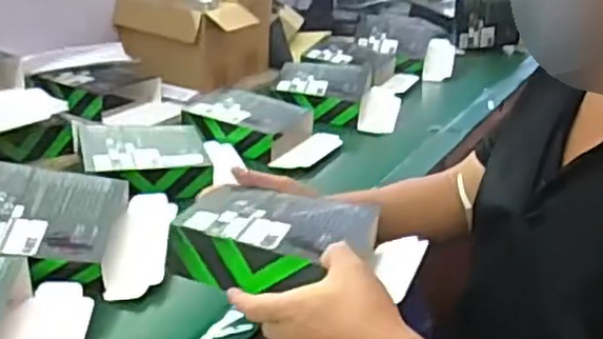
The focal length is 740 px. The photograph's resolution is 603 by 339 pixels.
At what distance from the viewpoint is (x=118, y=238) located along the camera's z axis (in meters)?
0.96

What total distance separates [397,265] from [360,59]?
3.588 ft

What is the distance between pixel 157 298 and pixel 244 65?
93.1 cm

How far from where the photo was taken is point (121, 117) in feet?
4.89

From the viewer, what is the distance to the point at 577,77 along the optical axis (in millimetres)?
670

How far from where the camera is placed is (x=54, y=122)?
1.24m

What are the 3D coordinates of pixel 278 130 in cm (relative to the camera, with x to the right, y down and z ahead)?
(-4.2, -7.0, 136.0)

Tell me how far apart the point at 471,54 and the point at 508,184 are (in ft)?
4.98

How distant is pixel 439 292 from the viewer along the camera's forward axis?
1016 millimetres

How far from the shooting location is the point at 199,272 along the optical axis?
0.72 metres

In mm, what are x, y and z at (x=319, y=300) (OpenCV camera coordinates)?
(15, 112, 620)

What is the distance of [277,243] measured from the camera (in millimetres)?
716

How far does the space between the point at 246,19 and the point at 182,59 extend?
17.6cm

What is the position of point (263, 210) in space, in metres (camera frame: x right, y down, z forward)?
(-0.040, 0.044, 0.780)

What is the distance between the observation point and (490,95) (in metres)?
1.73

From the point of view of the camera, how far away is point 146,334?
0.82m
